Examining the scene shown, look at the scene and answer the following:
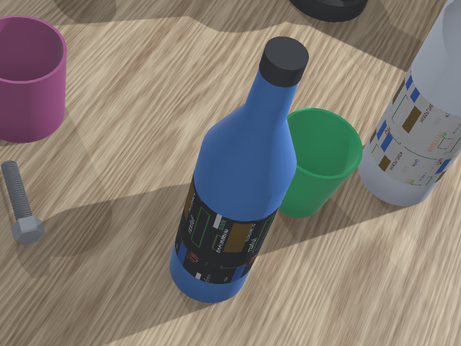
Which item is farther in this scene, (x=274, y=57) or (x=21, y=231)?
(x=21, y=231)

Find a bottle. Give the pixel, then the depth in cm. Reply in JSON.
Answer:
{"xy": [239, 181], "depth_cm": 56.6}

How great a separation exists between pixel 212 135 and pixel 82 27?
37.4 cm

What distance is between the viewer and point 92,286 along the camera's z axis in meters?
0.71

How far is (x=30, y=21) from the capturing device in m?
0.76

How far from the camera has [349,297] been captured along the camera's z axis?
75.4 cm

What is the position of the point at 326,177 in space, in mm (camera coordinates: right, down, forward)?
(90, 4, 716)

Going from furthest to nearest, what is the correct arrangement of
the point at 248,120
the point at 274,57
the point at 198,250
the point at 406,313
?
the point at 406,313 > the point at 198,250 > the point at 248,120 > the point at 274,57

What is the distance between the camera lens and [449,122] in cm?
71.5

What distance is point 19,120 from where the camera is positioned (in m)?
0.75

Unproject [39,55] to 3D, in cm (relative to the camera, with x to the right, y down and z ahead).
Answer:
(-19.8, -12.2, 79.6)

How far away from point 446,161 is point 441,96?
0.10 meters

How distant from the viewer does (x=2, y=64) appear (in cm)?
79.9

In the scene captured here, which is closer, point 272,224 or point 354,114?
point 272,224

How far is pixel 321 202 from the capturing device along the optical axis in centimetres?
77.3

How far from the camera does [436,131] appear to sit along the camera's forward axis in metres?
0.73

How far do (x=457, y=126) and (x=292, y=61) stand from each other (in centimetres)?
28.2

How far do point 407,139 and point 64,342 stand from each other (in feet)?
1.24
